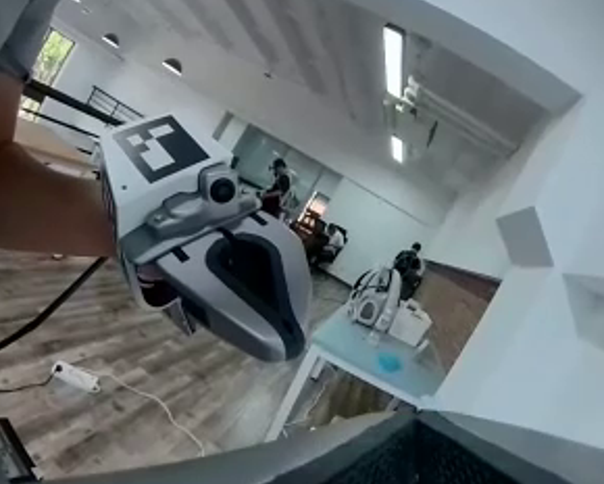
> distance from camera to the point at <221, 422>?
164.9 centimeters
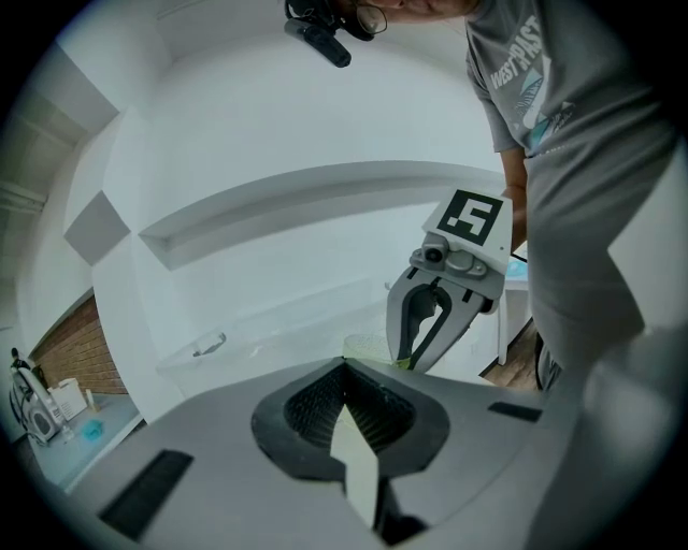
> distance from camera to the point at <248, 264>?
54.4 centimeters
